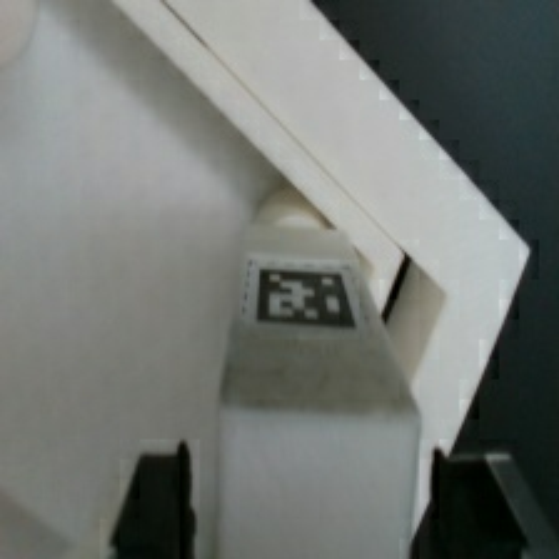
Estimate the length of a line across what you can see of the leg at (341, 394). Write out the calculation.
Actual size ≈ 2.9 cm
Opposite edges: (220, 391), (410, 396)
Apparent size = √((410 - 220)² + (396 - 391)²) = 190 px
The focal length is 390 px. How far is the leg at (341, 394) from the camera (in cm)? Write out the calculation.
Distance = focal length × actual size / apparent size = 390 × 2.9 / 190 = 6.0 cm
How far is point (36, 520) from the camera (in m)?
0.16
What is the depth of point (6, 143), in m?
0.14
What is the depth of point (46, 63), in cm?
13.2
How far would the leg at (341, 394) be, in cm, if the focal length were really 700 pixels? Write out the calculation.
Distance = focal length × actual size / apparent size = 700 × 2.9 / 190 = 10.7 cm
